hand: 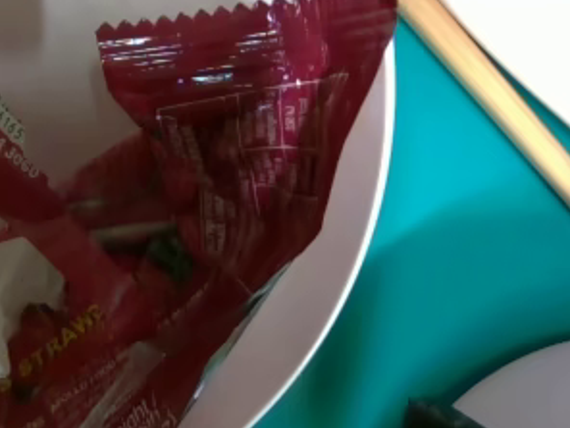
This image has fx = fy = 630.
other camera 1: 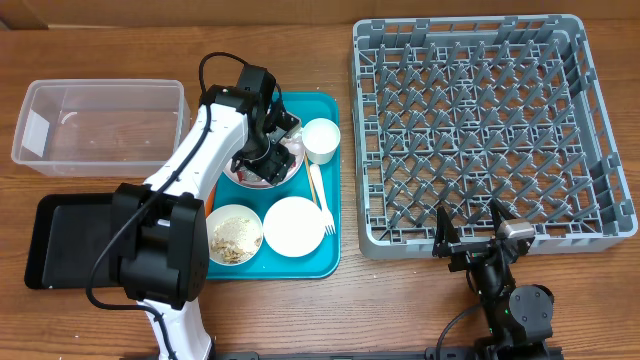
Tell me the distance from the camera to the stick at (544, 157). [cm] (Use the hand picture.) approx. 14.7 centimeters
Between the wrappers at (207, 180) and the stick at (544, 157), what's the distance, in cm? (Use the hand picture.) approx. 8.3 centimeters
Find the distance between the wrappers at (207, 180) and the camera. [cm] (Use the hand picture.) approx. 10.0 centimeters
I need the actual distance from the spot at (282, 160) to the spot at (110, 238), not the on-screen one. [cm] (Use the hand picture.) approx. 4.1 centimeters
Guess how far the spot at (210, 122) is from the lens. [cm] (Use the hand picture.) approx. 9.6 centimeters
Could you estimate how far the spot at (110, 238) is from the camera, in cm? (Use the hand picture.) approx. 11.7 centimeters
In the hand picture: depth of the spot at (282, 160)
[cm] approx. 9.6 centimeters
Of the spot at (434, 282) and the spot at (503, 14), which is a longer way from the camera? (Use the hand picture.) the spot at (434, 282)
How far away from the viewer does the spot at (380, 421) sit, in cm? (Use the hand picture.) approx. 16.9 centimeters
